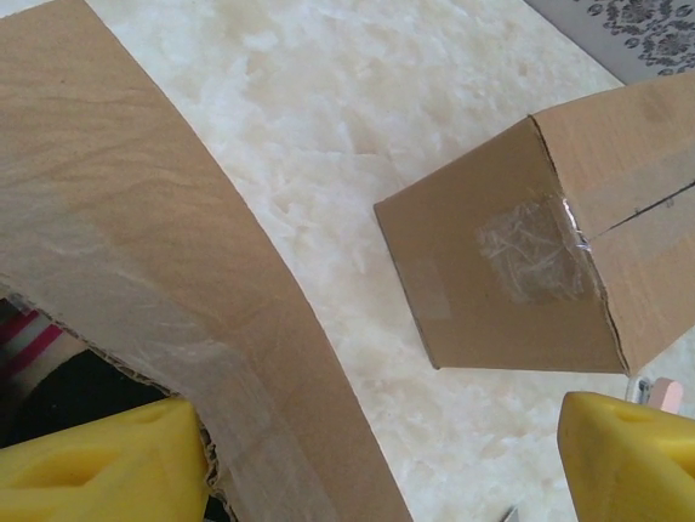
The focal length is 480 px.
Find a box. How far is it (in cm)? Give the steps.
Pixel: (577, 242)
Edge pixels: (546, 111), (641, 367)
Apparent span = √((641 − 546)² + (367 − 111)²) = 273 px
Actual span ≈ 13.0 cm
Depth = focal length × actual span ÷ apparent span = 480 × 13.0 ÷ 273 = 22.9 cm
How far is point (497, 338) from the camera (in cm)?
28.7
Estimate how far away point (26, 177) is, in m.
0.111
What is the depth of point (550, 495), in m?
0.391
